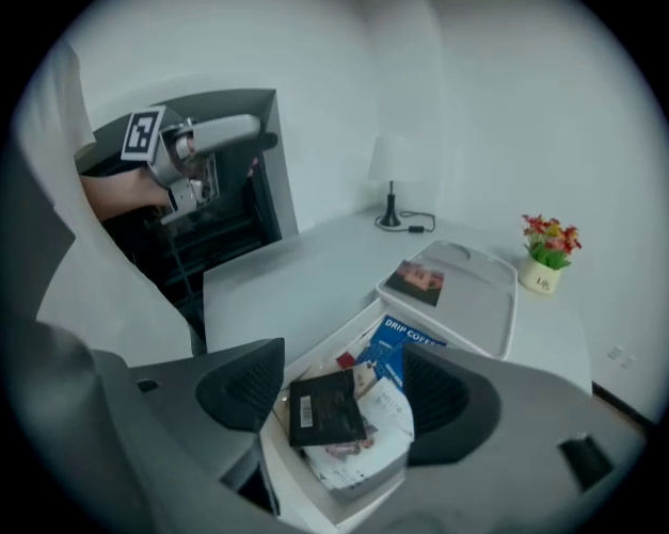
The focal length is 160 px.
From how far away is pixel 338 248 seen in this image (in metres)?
0.55

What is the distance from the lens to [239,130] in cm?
11.7

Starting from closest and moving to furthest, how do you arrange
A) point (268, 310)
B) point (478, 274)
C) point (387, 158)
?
point (478, 274) < point (268, 310) < point (387, 158)

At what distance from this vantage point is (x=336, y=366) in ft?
0.68

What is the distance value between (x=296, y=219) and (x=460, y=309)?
67.3cm

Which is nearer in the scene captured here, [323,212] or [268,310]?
[268,310]

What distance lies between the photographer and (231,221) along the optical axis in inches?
51.40

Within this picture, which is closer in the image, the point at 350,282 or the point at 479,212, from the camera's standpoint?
the point at 350,282

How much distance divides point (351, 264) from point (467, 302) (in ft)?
1.01

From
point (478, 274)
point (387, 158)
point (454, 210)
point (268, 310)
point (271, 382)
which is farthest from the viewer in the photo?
point (454, 210)

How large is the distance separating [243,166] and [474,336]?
0.39 m

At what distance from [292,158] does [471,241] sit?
0.79 m

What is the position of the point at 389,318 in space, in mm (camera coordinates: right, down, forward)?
(87, 81, 239)

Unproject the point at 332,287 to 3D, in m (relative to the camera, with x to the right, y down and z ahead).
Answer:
(-0.005, 0.049, 0.382)

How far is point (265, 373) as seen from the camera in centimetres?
6.7

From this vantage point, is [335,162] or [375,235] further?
[335,162]

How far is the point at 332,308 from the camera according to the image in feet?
1.06

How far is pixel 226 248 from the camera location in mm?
1155

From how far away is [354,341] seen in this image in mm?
230

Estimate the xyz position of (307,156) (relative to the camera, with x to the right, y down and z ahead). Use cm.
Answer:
(-11.8, -48.1, 60.7)

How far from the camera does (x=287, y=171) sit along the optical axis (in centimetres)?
58.0

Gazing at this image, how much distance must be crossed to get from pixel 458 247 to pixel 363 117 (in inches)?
33.88

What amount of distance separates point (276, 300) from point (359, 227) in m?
0.49
